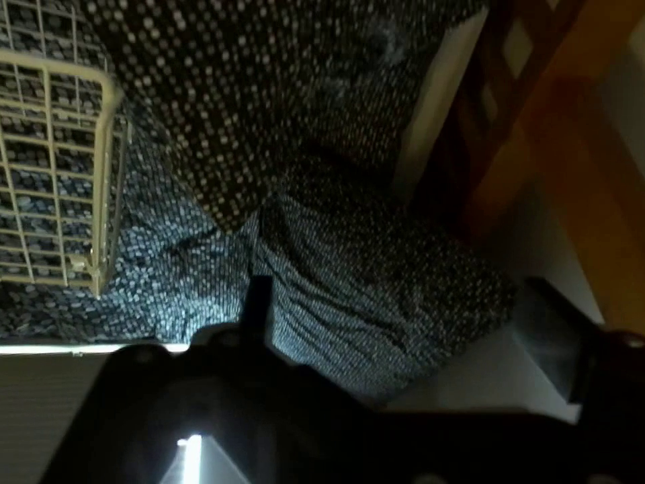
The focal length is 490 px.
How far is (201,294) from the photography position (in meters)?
1.21

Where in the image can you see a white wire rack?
[103,181]

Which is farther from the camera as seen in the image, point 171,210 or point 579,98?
point 171,210

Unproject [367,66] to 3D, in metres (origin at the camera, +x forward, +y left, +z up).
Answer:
(0.485, -0.044, 0.171)

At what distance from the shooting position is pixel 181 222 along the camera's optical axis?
95.0cm

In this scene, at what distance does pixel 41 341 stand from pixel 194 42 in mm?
1385

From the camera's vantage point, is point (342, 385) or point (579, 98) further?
point (342, 385)

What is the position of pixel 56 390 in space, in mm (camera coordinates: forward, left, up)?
(1382, 765, -427)

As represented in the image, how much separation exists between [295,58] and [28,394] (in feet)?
4.60

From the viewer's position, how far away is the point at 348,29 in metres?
0.39

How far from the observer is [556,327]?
0.14 m

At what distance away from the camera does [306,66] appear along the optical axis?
36.6 cm

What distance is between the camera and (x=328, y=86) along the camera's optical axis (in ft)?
1.41

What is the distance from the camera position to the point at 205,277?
114.3 centimetres

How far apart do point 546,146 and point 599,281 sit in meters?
0.19

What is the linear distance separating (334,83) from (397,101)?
35.4cm

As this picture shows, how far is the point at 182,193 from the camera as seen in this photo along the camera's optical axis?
0.85 meters

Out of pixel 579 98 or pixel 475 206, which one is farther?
pixel 475 206
